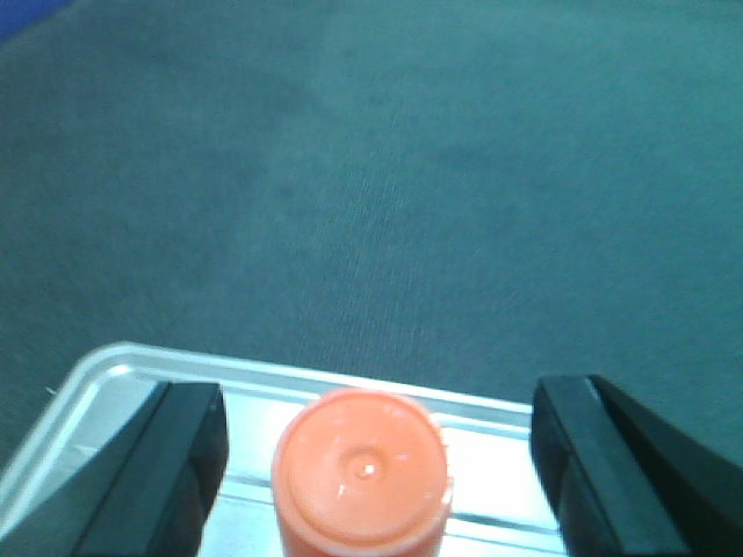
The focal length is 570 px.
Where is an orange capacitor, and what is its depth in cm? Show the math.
Location: (360, 475)
Opposite edges: (272, 472), (447, 472)
Size in pixels = 447 - 272 = 175 px
Physical size ≈ 3.9 cm
Depth = focal length · physical size / size in pixels = 570 · 3.9 / 175 = 12.7 cm
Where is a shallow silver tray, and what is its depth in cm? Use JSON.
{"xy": [502, 516], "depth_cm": 20.8}
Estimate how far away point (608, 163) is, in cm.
39.5
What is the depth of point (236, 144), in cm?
38.9
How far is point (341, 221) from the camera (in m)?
0.331
